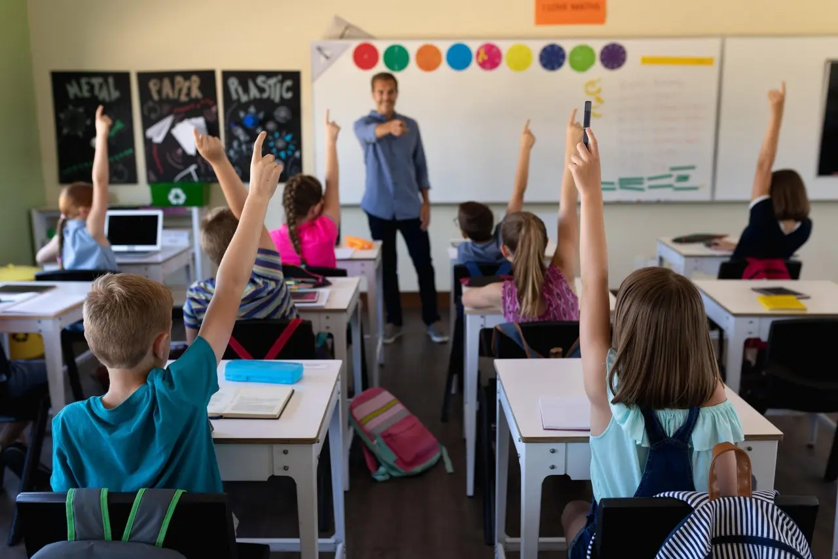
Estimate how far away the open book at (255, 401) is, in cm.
177.5
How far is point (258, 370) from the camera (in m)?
1.942
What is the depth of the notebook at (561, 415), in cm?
171.4
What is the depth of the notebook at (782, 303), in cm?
284.0
